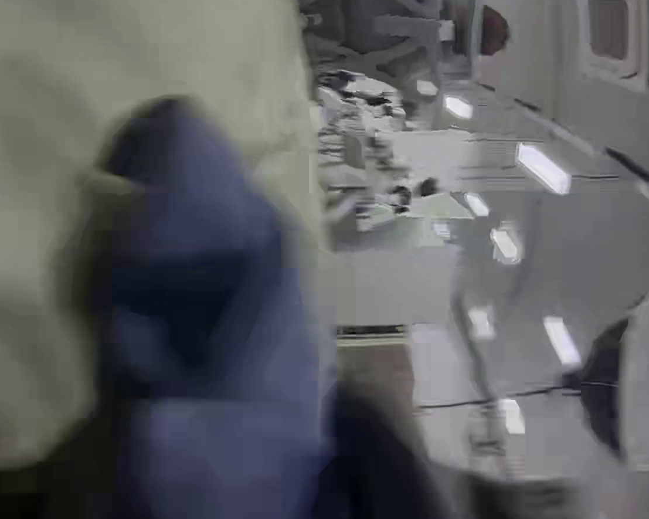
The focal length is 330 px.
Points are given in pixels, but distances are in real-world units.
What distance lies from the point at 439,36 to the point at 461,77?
19.6cm

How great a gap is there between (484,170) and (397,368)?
226.40 inches

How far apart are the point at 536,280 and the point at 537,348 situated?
1.528 meters

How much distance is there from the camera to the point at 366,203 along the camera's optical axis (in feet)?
10.840

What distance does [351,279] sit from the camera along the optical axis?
3689mm

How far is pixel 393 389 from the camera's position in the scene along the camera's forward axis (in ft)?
4.498

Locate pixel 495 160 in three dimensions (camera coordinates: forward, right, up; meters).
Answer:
(5.885, 3.395, 1.814)

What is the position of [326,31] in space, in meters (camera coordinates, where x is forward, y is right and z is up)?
(0.877, 0.034, 0.699)

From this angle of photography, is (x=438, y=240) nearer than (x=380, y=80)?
No

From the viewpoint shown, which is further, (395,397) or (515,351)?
(515,351)

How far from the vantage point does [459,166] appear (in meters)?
5.997

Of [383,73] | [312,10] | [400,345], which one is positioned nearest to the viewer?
[312,10]

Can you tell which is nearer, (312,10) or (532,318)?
(312,10)

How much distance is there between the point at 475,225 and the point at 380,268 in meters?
6.213

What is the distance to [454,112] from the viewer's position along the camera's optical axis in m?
7.075

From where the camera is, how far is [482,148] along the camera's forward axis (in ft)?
19.085

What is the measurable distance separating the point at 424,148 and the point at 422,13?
5.625 metres

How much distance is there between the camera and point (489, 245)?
27.406 feet

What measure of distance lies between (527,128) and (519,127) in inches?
8.01

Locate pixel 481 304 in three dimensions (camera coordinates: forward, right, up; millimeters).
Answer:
(8849, 4447, -1289)

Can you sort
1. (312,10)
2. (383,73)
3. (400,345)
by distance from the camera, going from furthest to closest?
(400,345)
(383,73)
(312,10)

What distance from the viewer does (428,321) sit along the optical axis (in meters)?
3.885

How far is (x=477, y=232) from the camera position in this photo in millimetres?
8625
